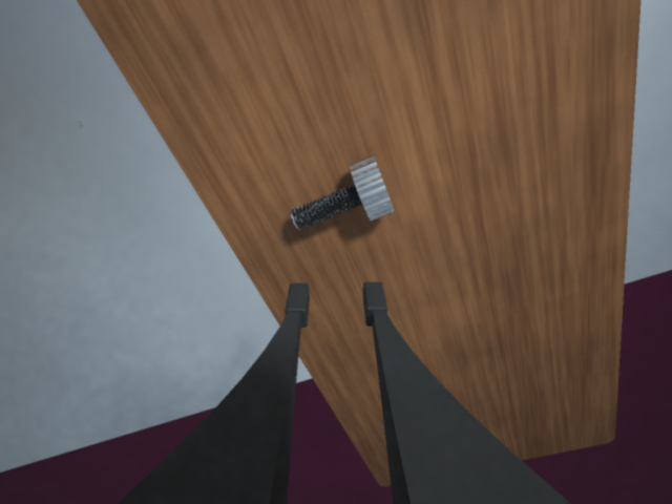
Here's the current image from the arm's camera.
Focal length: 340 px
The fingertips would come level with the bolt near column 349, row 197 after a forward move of 9.2 centimetres.
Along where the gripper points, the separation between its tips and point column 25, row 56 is 12.1 centimetres.
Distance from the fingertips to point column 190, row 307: 20.1 centimetres.
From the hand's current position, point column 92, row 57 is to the left.
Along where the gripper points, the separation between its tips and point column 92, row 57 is 12.1 centimetres.
